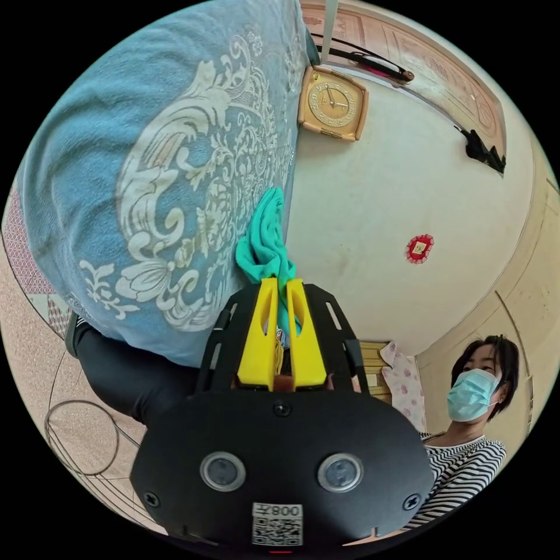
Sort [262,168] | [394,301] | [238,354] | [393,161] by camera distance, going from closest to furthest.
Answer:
[238,354] → [262,168] → [393,161] → [394,301]

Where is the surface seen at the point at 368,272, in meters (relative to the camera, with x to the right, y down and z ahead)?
(0.782, -0.105, 1.369)

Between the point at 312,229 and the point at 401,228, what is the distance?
28.06 inches

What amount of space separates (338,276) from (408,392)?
1932 mm

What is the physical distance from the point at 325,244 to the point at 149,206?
4.183 feet

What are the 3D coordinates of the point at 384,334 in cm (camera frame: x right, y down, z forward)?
(148.0, 73.2, 204.5)

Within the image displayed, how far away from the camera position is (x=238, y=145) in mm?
157

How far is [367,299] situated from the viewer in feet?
5.248

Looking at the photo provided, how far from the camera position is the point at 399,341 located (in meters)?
2.146

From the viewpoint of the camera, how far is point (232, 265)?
241 millimetres

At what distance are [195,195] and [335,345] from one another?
0.456ft

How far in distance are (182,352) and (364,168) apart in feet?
4.004

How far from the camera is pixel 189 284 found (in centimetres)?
12.7

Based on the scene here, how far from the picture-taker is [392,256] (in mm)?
1208

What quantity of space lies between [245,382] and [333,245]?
4.259ft

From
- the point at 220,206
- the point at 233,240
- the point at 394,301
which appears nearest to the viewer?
the point at 220,206

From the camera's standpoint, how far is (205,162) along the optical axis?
0.103 metres

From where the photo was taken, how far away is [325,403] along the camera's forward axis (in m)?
0.048

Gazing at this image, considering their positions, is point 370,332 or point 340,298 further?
point 370,332

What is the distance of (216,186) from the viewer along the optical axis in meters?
0.136

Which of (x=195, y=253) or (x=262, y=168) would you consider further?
(x=262, y=168)

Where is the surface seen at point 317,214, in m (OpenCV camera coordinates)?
(0.244, -0.490, 1.086)

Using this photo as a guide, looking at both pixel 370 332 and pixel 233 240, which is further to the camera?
pixel 370 332
